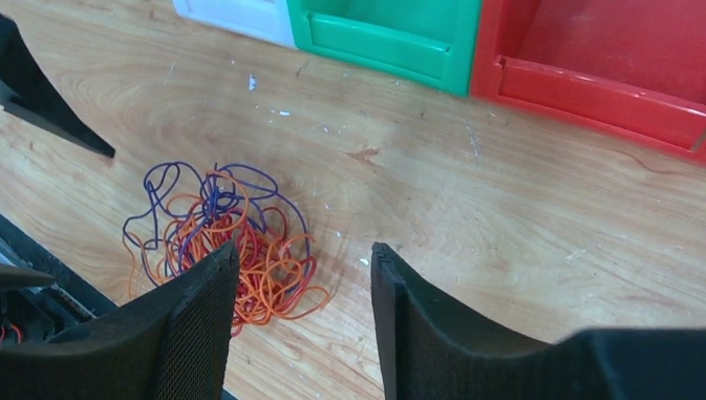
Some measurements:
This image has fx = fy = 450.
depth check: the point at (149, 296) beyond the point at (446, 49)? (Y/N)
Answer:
N
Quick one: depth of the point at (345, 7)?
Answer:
31.4 cm
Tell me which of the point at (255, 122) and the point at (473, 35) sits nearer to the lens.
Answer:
The point at (473, 35)
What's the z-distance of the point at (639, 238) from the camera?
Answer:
24.2 cm
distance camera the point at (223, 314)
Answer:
12.0 cm
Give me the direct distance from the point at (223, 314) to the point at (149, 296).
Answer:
2.9 cm
